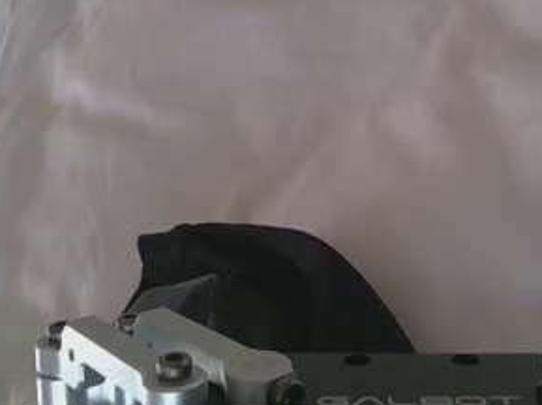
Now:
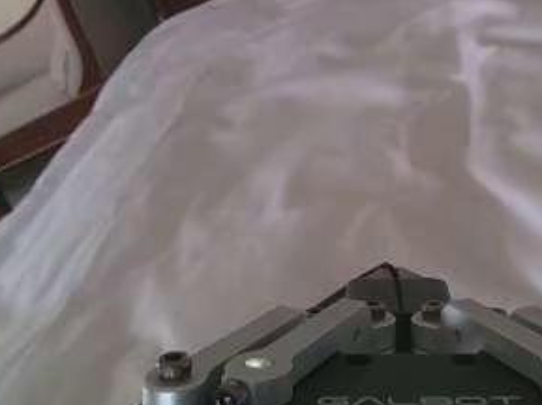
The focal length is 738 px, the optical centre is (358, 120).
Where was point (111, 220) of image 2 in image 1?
[11, 22]
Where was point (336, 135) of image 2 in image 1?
out of view
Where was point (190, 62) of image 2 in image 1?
out of view
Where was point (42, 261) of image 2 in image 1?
out of view
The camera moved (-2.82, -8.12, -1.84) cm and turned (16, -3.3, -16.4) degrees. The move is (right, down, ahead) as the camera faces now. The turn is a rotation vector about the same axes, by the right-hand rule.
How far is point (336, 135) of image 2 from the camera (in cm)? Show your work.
Same point in image 1: out of view, so can't triangulate
Depth: about 65.9 cm
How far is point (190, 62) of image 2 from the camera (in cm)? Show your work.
Same point in image 1: out of view, so can't triangulate
Depth: about 114.8 cm
